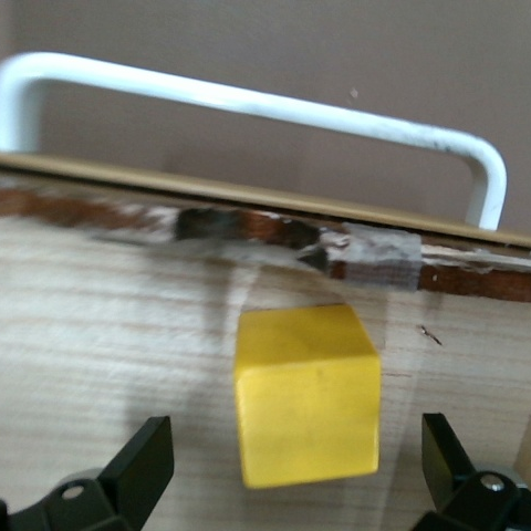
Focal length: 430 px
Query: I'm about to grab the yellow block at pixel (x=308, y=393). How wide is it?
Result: Roughly 4.6cm
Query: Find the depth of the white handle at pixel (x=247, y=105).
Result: Roughly 13.0cm
